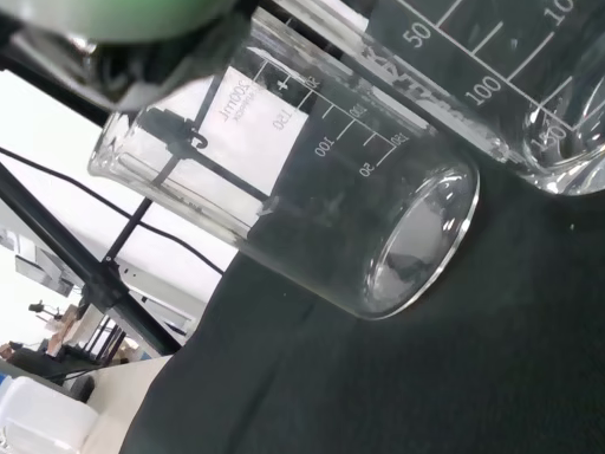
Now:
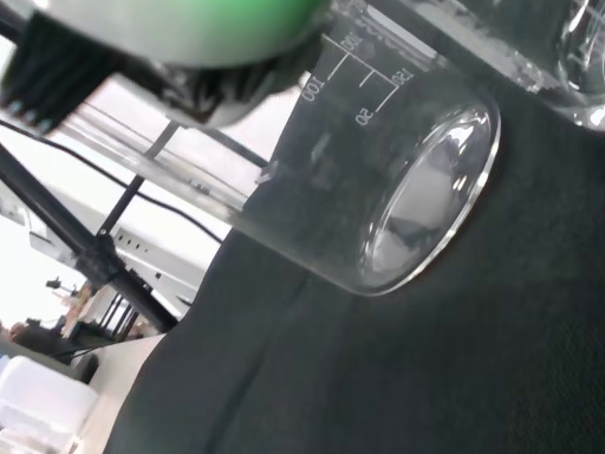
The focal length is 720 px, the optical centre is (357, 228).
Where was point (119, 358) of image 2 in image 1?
[119, 380]
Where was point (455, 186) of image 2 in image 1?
[445, 227]
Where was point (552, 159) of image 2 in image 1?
[519, 212]
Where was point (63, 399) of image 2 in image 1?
[64, 418]
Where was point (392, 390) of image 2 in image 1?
[393, 395]
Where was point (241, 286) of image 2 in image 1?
[249, 311]
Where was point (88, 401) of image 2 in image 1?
[88, 420]
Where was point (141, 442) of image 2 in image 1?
[154, 453]
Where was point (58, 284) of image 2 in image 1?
[41, 307]
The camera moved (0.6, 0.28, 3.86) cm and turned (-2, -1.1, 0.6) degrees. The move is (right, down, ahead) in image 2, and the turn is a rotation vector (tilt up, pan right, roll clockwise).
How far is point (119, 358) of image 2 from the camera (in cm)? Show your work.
Same point in image 1: (119, 380)
Lens distortion: small
Corrected for the turn = (119, 380) rotated by (2, 1.1, -0.6) degrees = (137, 355)
Parallax in x = 137 - 119 = 18 px
Pixels from centre = 137 - 357 = -220 px
Depth = (focal length · move right - pixels from centre · move ahead) / parallax = (720 · 0.6 - (-220) · 3.86) / 18 = (432 - (-849.2)) / 18 = 1281.2 / 18 = 71.2 cm
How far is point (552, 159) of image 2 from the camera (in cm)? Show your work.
Same point in image 1: (519, 212)
Lens distortion: small
Corrected for the turn = (519, 212) rotated by (2, 1.1, -0.6) degrees = (534, 185)
Parallax in y = 185 - 159 = 26 px
Pixels from centre = 185 - 228 = -43 px
Depth = (focal length · move down - pixels from centre · move ahead) / parallax = (720 · 0.28 - (-43) · 3.86) / 26 = (201.6 - (-165.98)) / 26 = 367.58 / 26 = 14.1 cm
